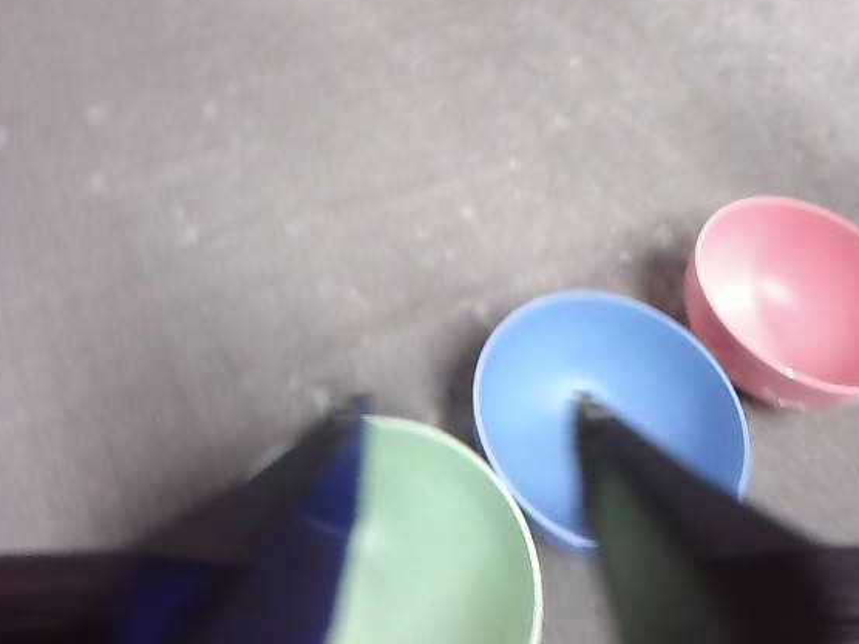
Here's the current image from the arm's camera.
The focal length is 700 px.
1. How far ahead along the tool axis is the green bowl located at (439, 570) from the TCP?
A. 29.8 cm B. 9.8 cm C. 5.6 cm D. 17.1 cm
D
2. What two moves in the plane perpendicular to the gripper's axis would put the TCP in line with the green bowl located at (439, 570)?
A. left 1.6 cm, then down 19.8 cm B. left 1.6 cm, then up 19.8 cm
A
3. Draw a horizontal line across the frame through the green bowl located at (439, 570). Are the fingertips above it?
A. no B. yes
B
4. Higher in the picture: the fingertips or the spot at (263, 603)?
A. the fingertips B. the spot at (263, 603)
A
